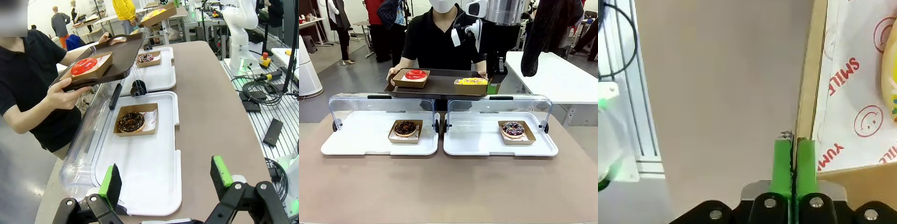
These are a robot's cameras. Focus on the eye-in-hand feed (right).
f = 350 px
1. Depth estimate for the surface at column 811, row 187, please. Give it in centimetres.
Roughly 11.6 centimetres from the viewpoint.
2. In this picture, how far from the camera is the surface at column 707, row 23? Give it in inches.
It's 17.7 inches away.
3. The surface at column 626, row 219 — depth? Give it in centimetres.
Looks like 185.8 centimetres.
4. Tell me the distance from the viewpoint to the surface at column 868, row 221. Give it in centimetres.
Looks like 9.5 centimetres.
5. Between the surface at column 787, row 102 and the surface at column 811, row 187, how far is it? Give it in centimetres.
About 38.0 centimetres, straight-line.
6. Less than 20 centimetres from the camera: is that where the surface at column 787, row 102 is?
Nope
